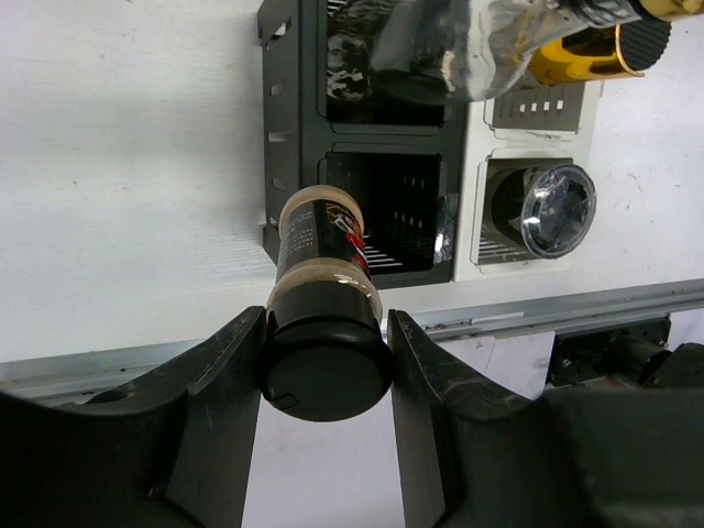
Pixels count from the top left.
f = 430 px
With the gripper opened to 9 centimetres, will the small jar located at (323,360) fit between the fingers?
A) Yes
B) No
A) Yes

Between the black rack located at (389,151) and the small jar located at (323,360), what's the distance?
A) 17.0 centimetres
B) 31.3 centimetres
A) 17.0 centimetres

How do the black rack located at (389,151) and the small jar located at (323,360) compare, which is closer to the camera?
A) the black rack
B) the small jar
B) the small jar

